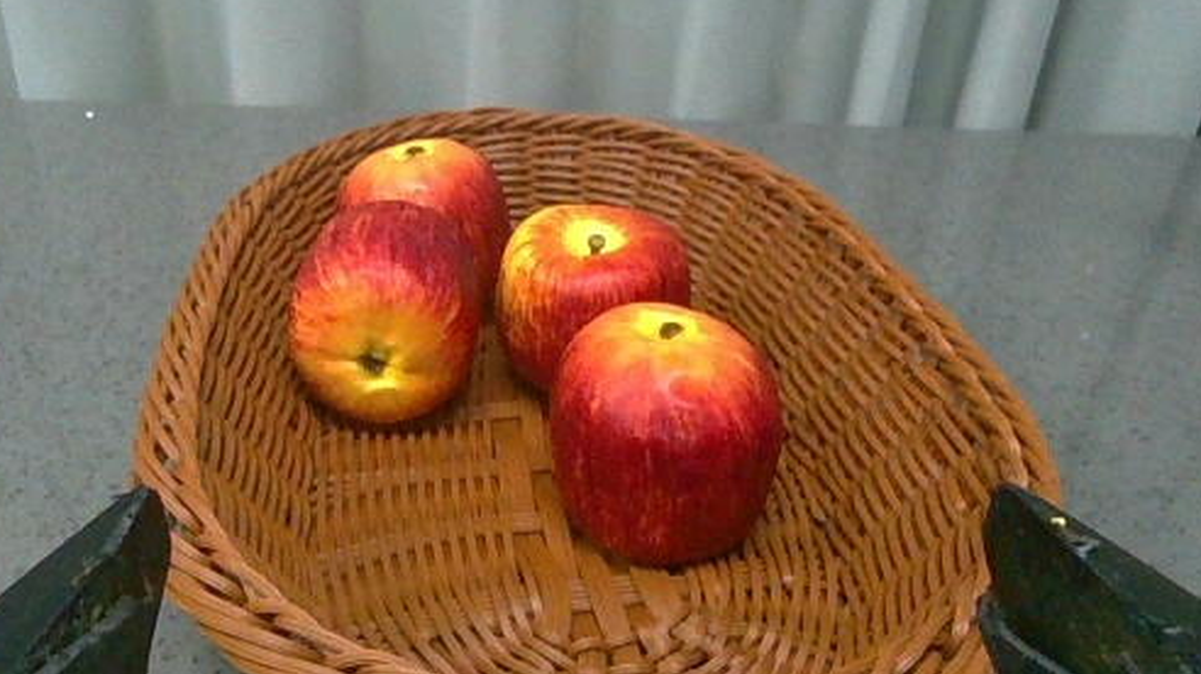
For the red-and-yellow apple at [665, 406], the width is 6.5 centimeters.
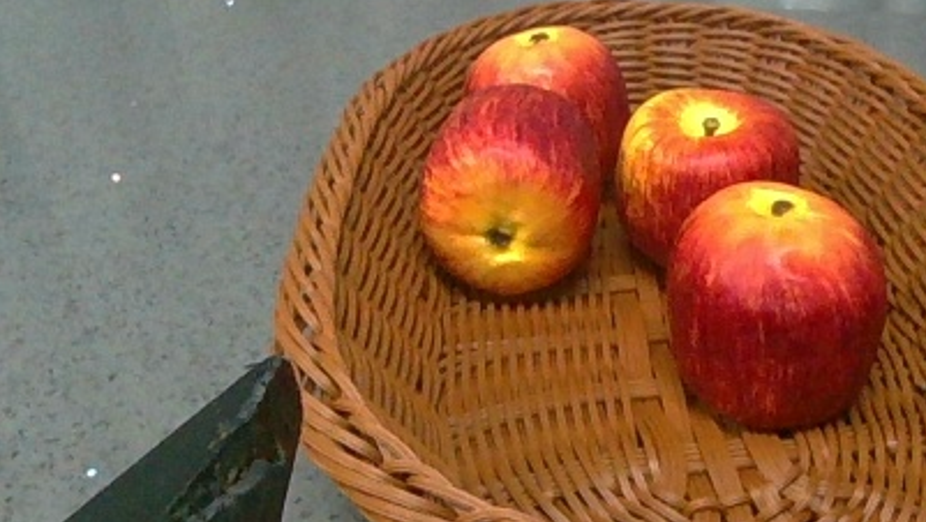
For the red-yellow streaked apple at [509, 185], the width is 6.2 centimeters.
